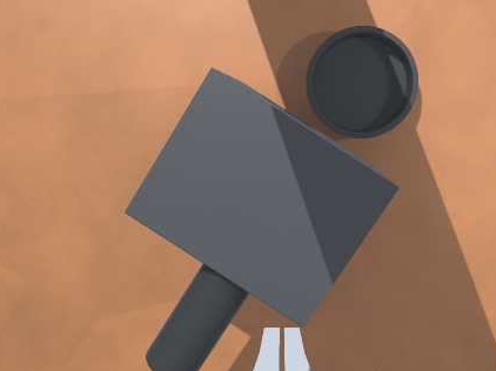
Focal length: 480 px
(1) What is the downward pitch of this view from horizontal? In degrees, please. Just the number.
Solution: 79
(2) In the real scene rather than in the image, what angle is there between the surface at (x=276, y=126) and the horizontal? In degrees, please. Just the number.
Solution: 0
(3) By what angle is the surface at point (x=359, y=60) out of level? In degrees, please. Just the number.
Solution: 0
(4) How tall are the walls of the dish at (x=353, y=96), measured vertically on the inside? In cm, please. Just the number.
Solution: 1.0
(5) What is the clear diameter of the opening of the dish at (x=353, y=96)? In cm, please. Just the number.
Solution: 5.3
